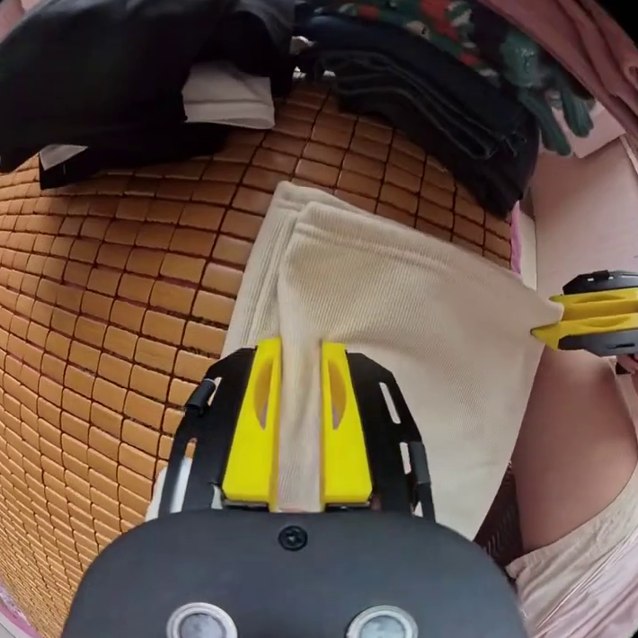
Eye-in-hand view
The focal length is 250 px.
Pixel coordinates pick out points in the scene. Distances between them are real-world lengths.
dist the point at [238, 186] to the point at [429, 435]: 26 cm
estimated 3D distance, the point at [256, 203] to the point at [192, 216]: 5 cm
the point at [365, 134] observed depth: 21 cm
